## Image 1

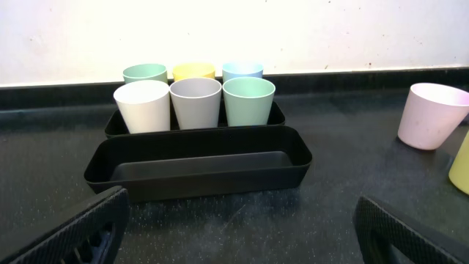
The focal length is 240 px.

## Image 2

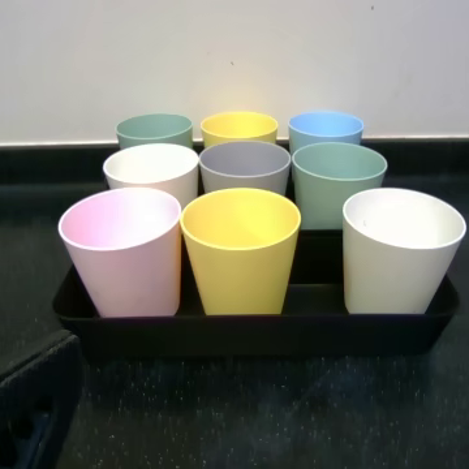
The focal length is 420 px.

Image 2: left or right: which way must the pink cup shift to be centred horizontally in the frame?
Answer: Right.
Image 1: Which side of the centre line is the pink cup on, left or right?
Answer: Right.
